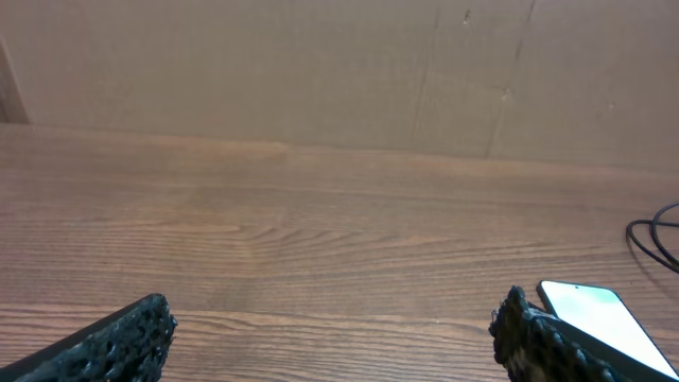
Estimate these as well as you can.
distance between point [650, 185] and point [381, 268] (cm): 56.2
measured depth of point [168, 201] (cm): 43.1
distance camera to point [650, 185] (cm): 59.6
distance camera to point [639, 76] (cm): 58.0
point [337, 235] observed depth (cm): 39.9
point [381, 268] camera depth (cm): 35.7
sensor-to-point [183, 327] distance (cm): 27.7
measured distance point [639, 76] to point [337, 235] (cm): 59.5
